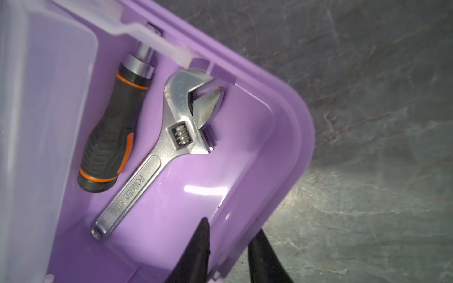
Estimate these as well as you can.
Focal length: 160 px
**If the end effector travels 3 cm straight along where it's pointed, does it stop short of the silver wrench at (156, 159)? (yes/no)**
Yes

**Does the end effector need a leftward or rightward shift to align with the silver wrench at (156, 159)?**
left

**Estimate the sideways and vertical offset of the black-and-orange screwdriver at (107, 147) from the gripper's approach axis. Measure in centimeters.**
9.4 left; 2.6 up

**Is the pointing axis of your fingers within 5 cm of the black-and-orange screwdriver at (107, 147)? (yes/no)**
No

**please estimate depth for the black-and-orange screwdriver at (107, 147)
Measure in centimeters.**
12.5

